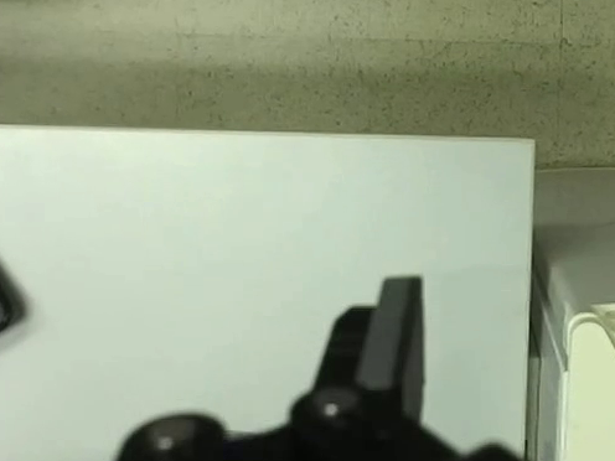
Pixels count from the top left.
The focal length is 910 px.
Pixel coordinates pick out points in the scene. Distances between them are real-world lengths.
distance from point (443, 155) to point (237, 257) is roughly 0.212 metres
distance from point (41, 259) to point (132, 446) is roughly 0.819 metres
distance from point (320, 37) to point (132, 55) is roughly 0.327 metres
In this photo, of point (132, 446) and point (320, 37), the one closer to the camera is point (132, 446).
